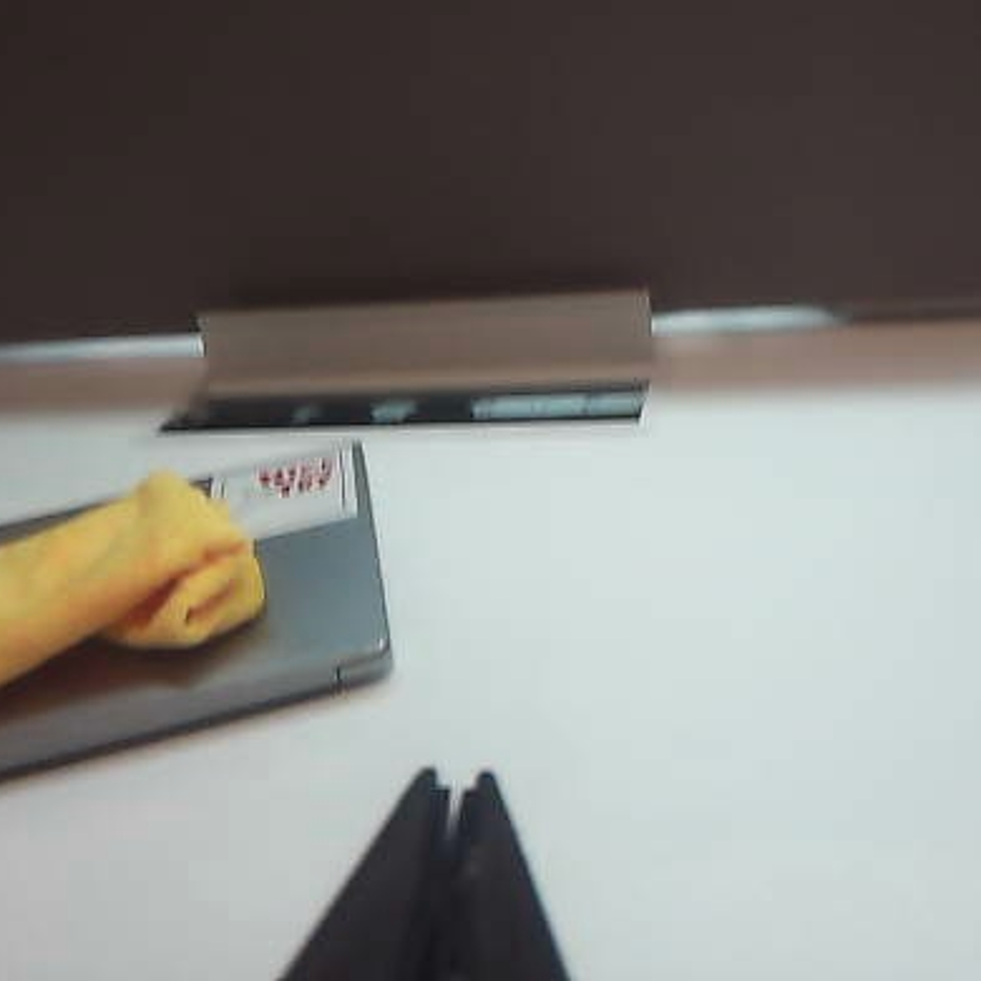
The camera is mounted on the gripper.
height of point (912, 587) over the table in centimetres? 0.0
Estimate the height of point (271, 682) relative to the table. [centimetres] 1.7
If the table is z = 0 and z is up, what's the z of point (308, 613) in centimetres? 2.1
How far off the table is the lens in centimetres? 37.7
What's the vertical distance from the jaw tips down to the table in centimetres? 30.3
